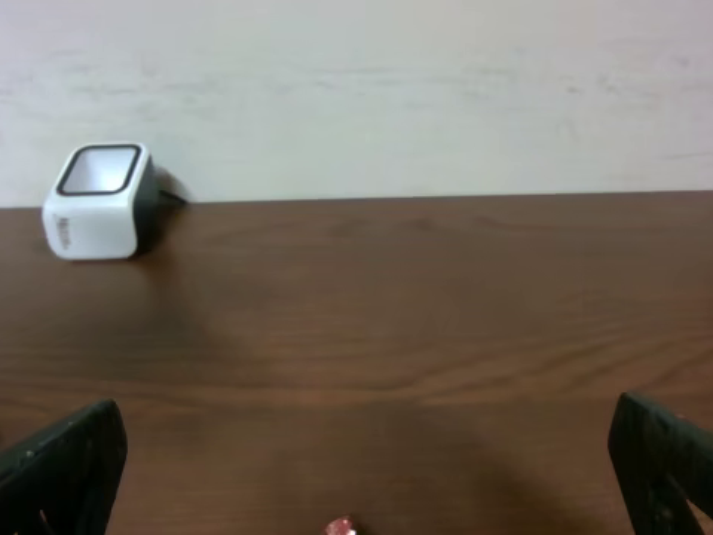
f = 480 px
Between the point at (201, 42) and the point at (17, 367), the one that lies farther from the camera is the point at (201, 42).
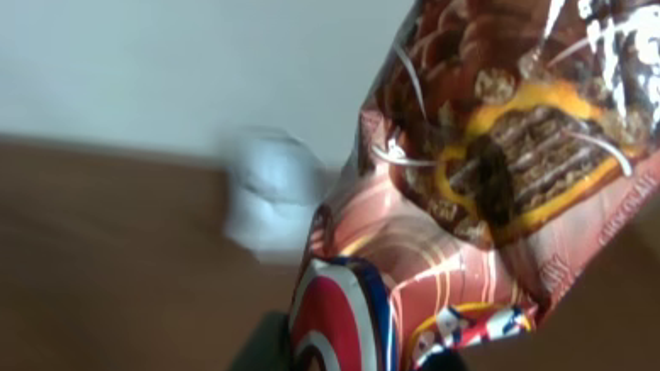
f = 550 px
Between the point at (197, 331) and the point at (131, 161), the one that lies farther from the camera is the point at (131, 161).
